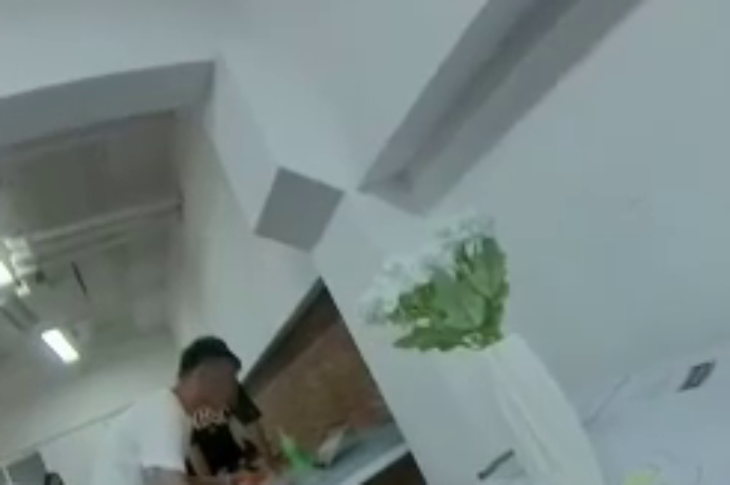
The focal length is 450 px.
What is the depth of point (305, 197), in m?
1.324
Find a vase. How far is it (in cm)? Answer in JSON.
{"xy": [555, 453], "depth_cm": 39.4}
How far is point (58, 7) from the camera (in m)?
1.223
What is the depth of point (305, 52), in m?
1.242
